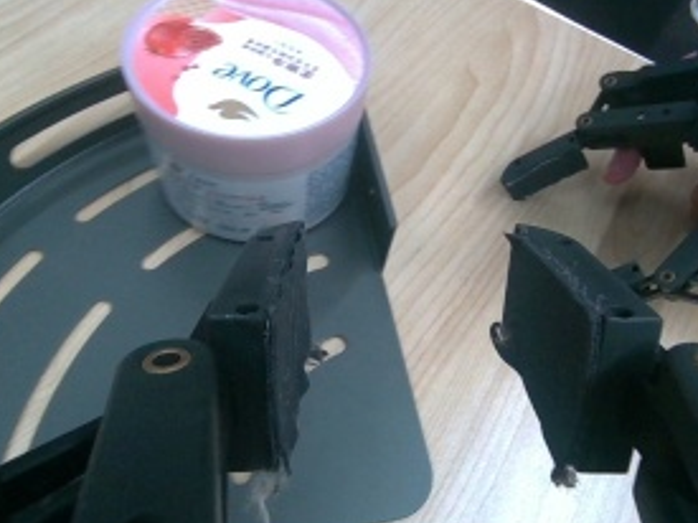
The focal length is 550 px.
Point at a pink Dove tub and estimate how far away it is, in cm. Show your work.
Location: (244, 49)
Edge pixels: (138, 109), (361, 109)
Apparent span = 361 - 138 = 223 px
Real span ≈ 8.2 cm
Depth = focal length · real span / apparent span = 550 · 8.2 / 223 = 20.2 cm
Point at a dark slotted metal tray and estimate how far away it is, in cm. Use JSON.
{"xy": [64, 272], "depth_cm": 23.1}
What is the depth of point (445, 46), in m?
0.345
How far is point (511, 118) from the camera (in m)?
0.318
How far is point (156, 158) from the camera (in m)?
0.227
